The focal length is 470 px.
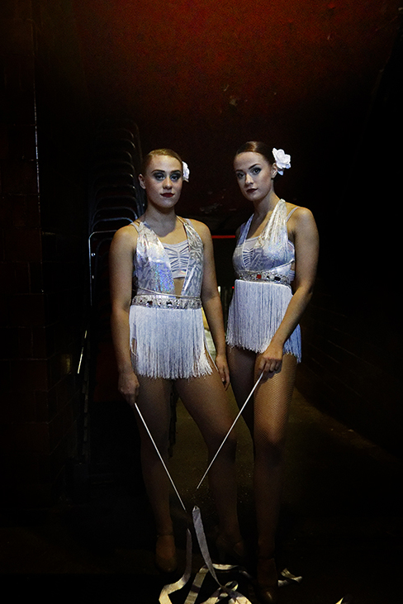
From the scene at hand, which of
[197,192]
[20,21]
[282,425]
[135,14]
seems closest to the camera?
[282,425]

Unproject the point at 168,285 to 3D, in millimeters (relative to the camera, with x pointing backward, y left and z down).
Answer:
(-2152, 149, -74)

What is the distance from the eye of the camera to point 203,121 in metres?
3.90

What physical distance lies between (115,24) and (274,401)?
2782 mm

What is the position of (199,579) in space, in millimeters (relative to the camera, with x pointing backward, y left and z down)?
(-2051, 9, 1245)

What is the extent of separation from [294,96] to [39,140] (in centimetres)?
205

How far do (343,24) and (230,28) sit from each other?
0.76 meters

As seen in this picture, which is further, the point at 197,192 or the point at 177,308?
the point at 197,192

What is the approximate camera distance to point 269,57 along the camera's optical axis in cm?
344

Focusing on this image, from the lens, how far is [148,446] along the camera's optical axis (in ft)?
7.27

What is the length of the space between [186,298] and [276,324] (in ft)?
1.41

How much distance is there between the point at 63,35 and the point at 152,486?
2.81 m

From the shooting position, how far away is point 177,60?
348cm

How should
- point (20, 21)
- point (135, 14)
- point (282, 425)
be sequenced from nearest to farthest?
point (282, 425) < point (20, 21) < point (135, 14)

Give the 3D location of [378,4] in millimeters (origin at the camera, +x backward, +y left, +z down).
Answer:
(-3249, -1182, -1979)

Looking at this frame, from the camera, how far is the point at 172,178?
6.97ft

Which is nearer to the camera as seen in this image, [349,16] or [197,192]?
[349,16]

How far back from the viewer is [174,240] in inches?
86.3

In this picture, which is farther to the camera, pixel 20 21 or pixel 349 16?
pixel 349 16

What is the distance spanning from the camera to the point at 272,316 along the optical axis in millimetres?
2155

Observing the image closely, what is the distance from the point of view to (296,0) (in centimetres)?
316

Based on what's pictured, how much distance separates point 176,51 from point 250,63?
0.54 meters

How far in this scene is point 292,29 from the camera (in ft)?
10.8
